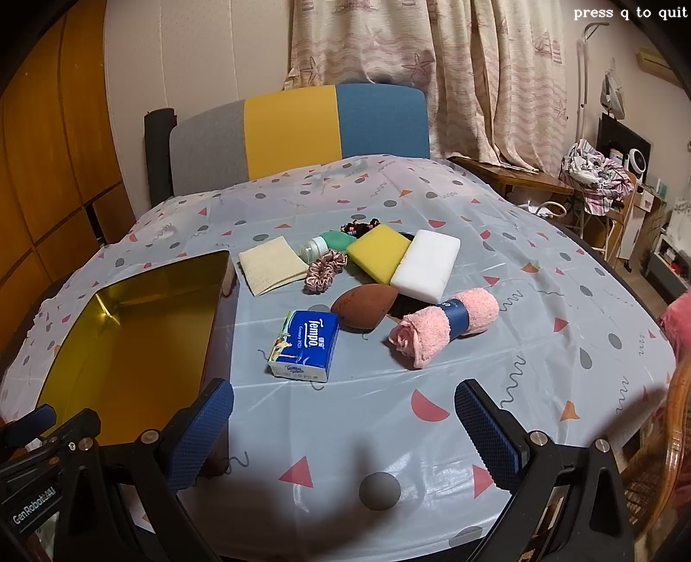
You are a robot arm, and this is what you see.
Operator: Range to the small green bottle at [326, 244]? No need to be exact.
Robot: 39 cm
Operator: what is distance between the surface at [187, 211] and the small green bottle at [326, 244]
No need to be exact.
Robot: 50 cm
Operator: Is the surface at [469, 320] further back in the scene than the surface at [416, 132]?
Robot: no
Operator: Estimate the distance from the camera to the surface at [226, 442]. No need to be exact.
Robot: 18 cm
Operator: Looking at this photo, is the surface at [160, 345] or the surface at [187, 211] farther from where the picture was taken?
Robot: the surface at [187, 211]
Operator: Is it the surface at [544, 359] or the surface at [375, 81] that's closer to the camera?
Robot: the surface at [544, 359]
